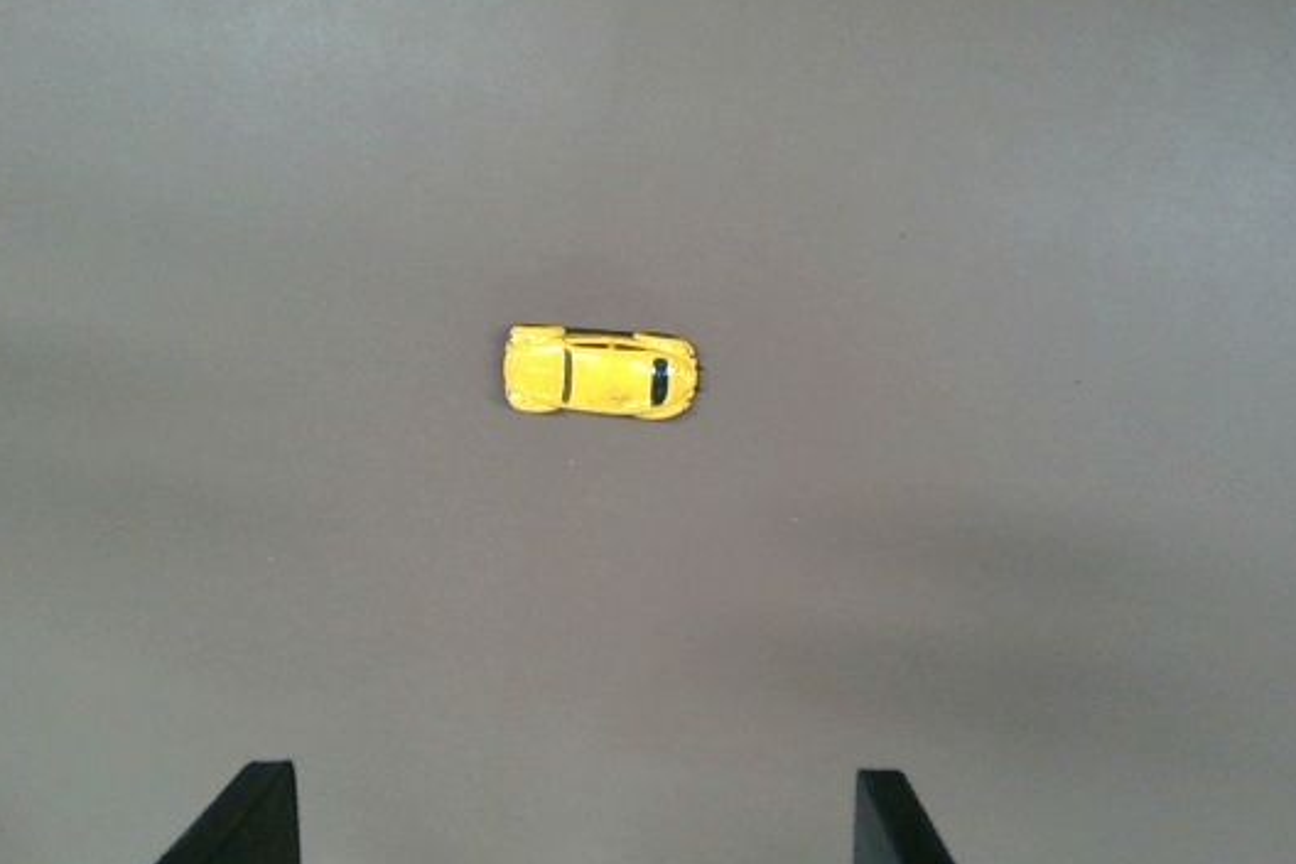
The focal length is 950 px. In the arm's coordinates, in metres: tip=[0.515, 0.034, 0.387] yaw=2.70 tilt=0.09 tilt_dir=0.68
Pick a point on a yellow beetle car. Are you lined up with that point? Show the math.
Yellow beetle car: pixel (644, 376)
Where the gripper would land: (645, 423)
Offset right in the picture ≈ 0.000 m
Offset up in the picture ≈ 0.026 m
Picture right, in the arm's axes = (cos(yaw), sin(yaw)) = (cos(2.70), sin(2.70)) = (-0.904, 0.427)
Picture up, in the arm's axes = (-sin(yaw), cos(yaw)) = (-0.427, -0.904)
Move = offset right × picture right + offset up × picture up = 0.000 × (-0.904, 0.427) + 0.026 × (-0.427, -0.904) = (-0.011, -0.024) m
Target = tip + move = (0.515, 0.034) + (-0.011, -0.024) = (0.504, 0.010) m
Length of the move = √((-0.011)² + (-0.024)²) = 0.026 m
Lined up (within 0.02 m)? 0.026 ≥ 0.02, so no
